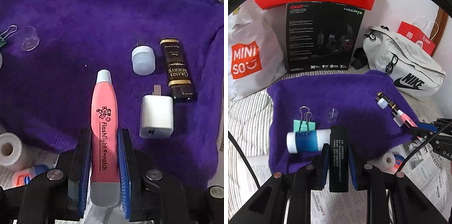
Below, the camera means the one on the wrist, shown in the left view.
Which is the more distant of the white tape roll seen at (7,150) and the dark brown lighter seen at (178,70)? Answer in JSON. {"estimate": "dark brown lighter"}
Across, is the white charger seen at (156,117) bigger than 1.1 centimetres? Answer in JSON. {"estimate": true}
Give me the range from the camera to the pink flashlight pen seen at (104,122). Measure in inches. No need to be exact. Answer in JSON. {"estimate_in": 5}
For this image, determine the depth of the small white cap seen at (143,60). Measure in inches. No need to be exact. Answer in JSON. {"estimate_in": 8}
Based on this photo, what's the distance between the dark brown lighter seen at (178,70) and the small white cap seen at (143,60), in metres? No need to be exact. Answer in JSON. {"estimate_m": 0.04}
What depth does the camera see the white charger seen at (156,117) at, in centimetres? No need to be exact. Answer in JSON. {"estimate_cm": 16}
